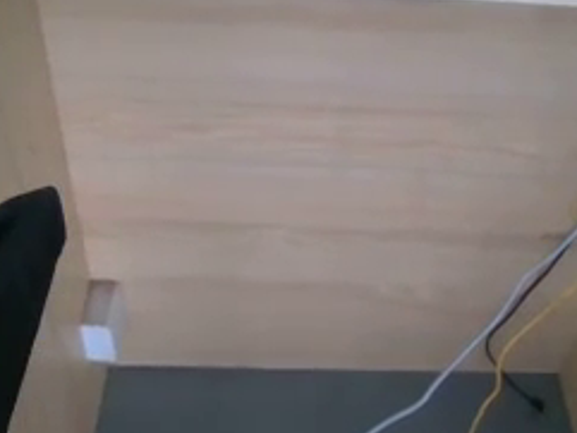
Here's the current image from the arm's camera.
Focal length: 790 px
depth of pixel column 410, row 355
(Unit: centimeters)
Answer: 121.6 cm
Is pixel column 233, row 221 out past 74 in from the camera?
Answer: no
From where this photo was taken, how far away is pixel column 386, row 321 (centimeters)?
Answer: 115.7 cm
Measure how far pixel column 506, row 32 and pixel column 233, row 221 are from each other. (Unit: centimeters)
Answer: 40.0 cm
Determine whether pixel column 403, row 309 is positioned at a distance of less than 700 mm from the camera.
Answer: no
